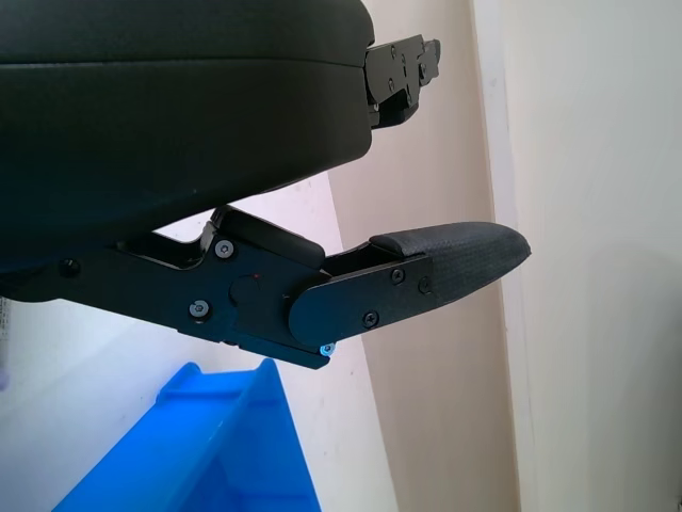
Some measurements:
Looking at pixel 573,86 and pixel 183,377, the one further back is pixel 573,86.
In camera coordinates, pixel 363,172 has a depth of 0.707 metres.
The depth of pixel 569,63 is 0.576 metres.
